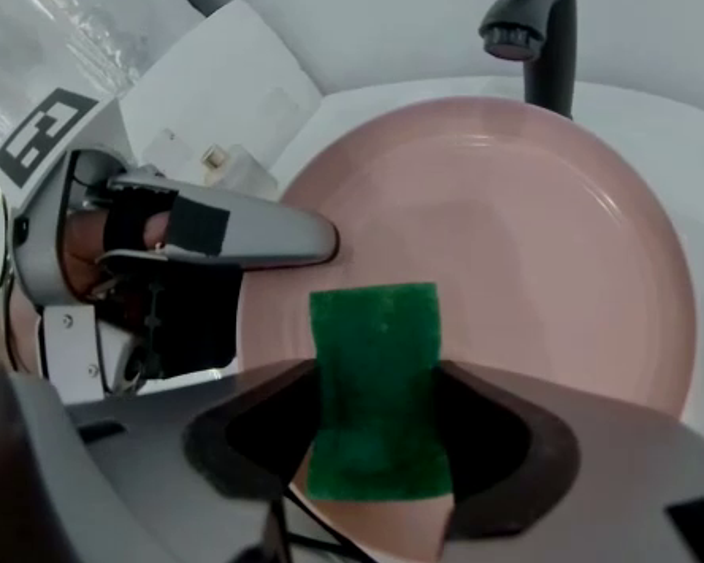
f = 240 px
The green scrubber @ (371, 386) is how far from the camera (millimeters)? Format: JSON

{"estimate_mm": 100}

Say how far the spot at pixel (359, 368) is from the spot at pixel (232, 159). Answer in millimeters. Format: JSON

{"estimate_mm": 283}

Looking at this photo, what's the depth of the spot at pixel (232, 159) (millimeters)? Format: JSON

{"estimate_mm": 256}

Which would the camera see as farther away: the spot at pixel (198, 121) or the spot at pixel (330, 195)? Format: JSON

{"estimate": "spot at pixel (198, 121)"}

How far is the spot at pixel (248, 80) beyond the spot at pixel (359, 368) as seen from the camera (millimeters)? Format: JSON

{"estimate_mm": 180}

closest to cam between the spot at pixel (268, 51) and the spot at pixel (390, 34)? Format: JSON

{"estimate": "spot at pixel (390, 34)"}

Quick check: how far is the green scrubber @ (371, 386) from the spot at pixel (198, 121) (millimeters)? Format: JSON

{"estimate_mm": 402}

